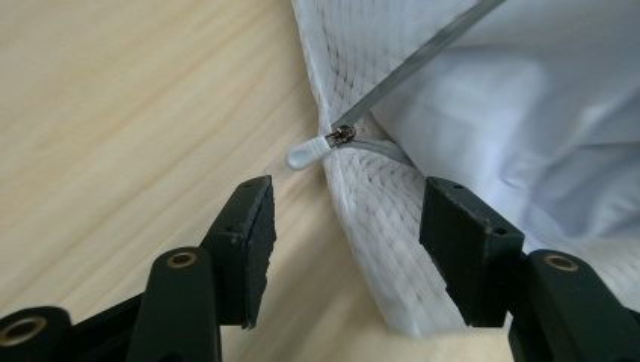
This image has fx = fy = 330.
Operator: If I'm looking through this camera, how far away is the spot at x=103, y=64? A rough figure will do. Use a full sentence.
Robot: Relative to the camera, the spot at x=103, y=64 sits at a depth of 7 inches.
Operator: Range to the spot at x=181, y=213? A rough figure will do. Use a full sentence.
Robot: In camera coordinates, the spot at x=181, y=213 has a depth of 6 inches.
Operator: Tell me how far into the scene the spot at x=68, y=65 sits, measured from the camera. A rough figure will do. Use a full sentence.
Robot: Measured from the camera, the spot at x=68, y=65 is 7 inches away.
Operator: I'm trying to tell which is farther from the camera, the spot at x=169, y=62 or the spot at x=313, y=309. Use a full sentence.
Robot: Comparing the spot at x=169, y=62 with the spot at x=313, y=309, the object at greater depth is the spot at x=169, y=62.
Operator: I want to know how far the spot at x=174, y=42 is from the camera. A rough figure will do. Use a full sentence.
Robot: The camera's distance to the spot at x=174, y=42 comes out to 7 inches.
Operator: what depth is the spot at x=307, y=287 at
A rough figure will do. Use a full sentence.
Robot: From the viewpoint of this photo, the spot at x=307, y=287 is 5 inches away.
